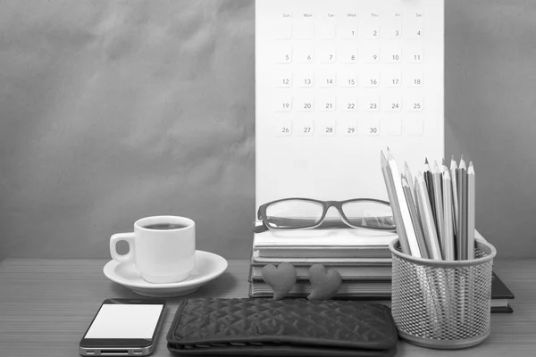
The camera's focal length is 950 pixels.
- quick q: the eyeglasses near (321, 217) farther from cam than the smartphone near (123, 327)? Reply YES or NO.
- YES
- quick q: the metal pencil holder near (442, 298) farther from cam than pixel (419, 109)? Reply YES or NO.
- NO
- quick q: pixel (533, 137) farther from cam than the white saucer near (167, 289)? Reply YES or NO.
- YES
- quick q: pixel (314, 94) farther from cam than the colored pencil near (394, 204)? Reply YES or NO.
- YES
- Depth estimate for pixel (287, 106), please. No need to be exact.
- 991 millimeters
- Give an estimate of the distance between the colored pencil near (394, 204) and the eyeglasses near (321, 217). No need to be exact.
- 140 millimeters
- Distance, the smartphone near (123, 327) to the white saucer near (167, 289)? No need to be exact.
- 88 millimeters
